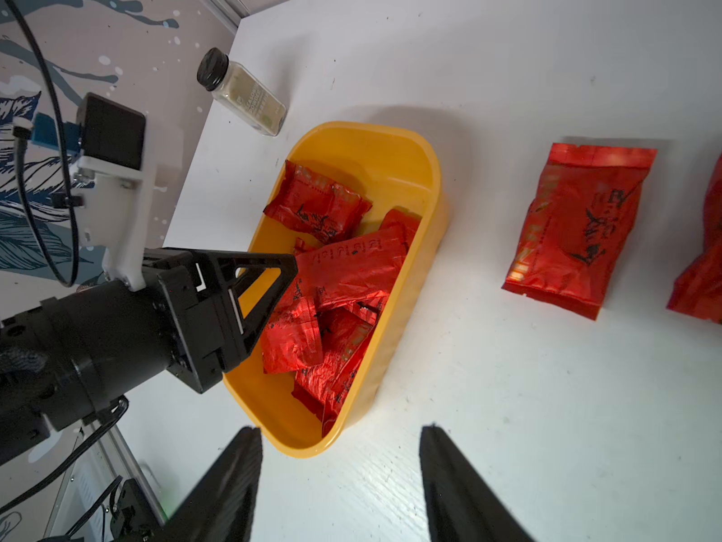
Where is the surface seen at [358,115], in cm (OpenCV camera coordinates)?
(-0.4, -16.3, 34.2)

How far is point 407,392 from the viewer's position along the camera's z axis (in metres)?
0.253

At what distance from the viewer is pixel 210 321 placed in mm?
149

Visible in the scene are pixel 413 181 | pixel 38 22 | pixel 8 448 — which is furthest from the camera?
pixel 38 22

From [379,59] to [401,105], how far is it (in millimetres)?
73

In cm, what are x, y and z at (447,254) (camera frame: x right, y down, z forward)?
(7.1, -1.3, 26.0)

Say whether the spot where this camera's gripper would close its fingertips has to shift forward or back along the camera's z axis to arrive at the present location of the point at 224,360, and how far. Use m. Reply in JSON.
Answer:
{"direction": "forward", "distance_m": 0.061}

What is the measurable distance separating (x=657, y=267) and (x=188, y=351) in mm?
269

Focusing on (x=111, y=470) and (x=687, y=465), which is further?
(x=111, y=470)

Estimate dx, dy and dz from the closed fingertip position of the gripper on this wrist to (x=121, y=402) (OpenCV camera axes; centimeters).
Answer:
(-11.1, 1.0, 4.5)

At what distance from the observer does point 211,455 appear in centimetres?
35.1

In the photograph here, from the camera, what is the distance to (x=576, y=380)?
20.4cm

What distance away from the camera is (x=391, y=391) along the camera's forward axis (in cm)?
26.0

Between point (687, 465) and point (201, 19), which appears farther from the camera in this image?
point (201, 19)

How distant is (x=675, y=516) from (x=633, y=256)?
132 mm

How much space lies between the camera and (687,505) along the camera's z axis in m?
0.173

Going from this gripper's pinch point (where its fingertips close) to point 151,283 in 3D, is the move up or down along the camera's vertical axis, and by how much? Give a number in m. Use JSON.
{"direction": "up", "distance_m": 0.044}

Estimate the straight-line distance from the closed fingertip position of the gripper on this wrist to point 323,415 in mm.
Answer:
154

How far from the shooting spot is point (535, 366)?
8.51 inches

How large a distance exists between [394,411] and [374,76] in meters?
0.324

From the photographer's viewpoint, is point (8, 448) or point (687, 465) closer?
point (8, 448)

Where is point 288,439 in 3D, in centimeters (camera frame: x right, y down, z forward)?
(-5.7, 12.0, 23.0)

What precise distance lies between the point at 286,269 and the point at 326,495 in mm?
199

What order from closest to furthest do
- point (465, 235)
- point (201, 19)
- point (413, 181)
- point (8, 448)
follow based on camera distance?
1. point (8, 448)
2. point (465, 235)
3. point (413, 181)
4. point (201, 19)

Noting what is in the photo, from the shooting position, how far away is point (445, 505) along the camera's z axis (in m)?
0.078

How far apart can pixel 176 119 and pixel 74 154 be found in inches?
19.82

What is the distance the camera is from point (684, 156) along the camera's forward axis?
0.202 meters
